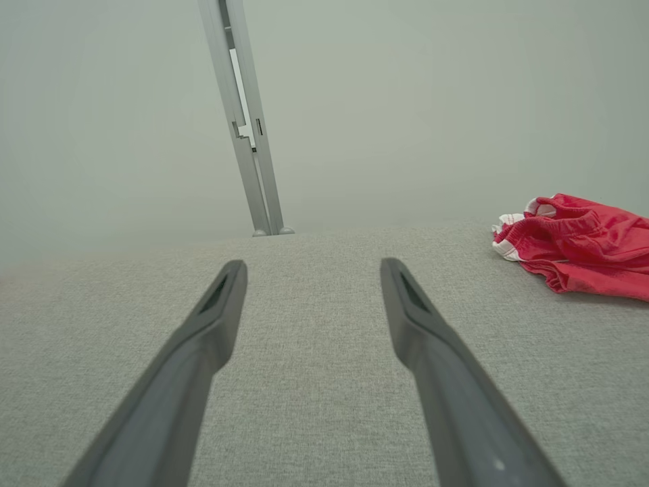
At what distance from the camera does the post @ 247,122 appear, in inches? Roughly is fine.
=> 28 inches.
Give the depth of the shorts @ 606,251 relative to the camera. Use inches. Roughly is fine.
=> Its depth is about 11 inches.
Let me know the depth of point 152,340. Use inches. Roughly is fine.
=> It's roughly 12 inches from the lens.
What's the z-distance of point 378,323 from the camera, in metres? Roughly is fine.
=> 0.29 metres or so.
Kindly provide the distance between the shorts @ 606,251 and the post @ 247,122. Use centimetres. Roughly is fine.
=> That's roughly 65 centimetres.
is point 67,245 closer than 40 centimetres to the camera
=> no
